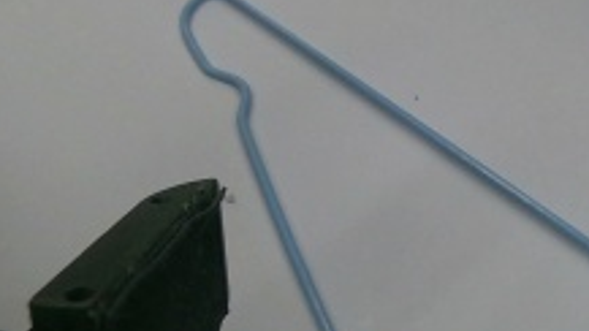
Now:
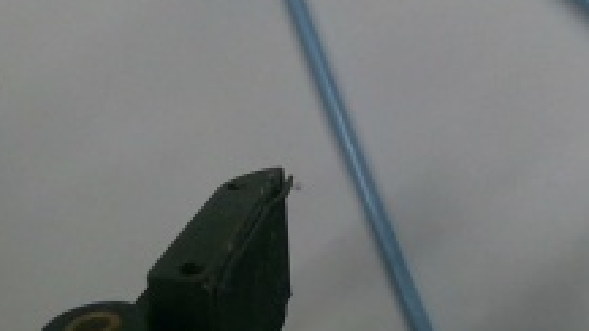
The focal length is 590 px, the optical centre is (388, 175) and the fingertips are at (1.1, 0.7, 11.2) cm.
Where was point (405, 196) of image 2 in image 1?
[330, 245]
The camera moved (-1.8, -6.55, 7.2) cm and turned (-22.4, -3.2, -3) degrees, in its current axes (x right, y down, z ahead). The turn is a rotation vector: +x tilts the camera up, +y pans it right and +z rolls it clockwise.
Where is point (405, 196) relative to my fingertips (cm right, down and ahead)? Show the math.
Match in image 1: (330, 245)
Lens distortion: small
Corrected for the turn = (330, 245) rotated by (22.4, 3.2, 3) degrees = (365, 8)
Shift in y = 8 - 196 = -188 px
Pixels from centre = 8 - 175 = -167 px
Depth = (focal length · move down - pixels from centre · move ahead) / shift = (590 · (-6.55) - (-167) · 7.2) / (-188) = (-3864.5 - (-1202.4)) / (-188) = -2662.1 / (-188) = 14.2 cm
Right of the camera = (x - centre x) · depth / focal length = (405 - 388) · 14.2 / 590 = 0.4 cm
Down from the camera = (y - centre y) · depth / focal length = (196 - 175) · 14.2 / 590 = 0.5 cm
From the fingertips = (right, down, depth) - fingertips = (0.4, 0.5, 14.2) - (1.1, 0.7, 11.2) = (-0.7, -0.2, 3.0) cm
Between the fingers? no
